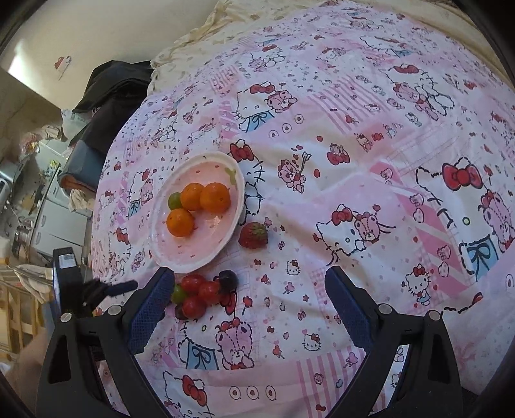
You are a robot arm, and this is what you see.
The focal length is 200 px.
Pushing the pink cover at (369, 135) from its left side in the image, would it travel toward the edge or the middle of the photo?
the edge
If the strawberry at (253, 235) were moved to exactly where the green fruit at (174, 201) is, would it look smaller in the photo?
yes
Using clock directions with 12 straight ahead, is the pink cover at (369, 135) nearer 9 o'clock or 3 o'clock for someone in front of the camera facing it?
9 o'clock
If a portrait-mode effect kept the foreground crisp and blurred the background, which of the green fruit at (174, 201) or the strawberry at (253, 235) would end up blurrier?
the green fruit
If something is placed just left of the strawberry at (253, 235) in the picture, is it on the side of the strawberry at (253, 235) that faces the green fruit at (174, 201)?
yes
